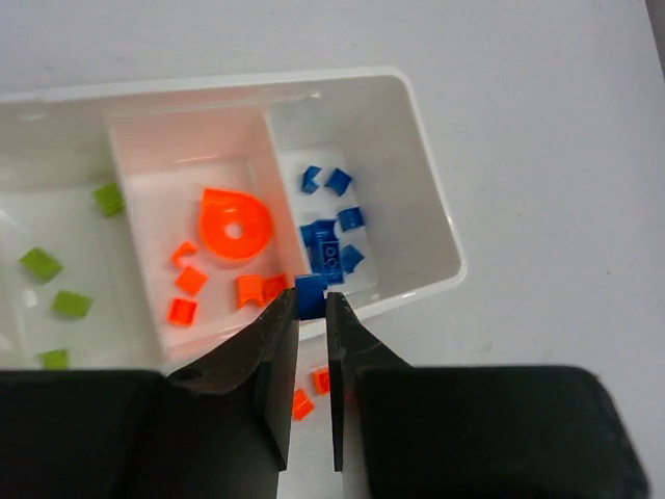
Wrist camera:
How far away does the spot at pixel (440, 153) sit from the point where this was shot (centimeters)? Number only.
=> 37.0
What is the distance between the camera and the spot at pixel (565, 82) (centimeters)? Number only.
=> 44.7
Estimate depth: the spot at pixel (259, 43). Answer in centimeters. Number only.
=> 32.6
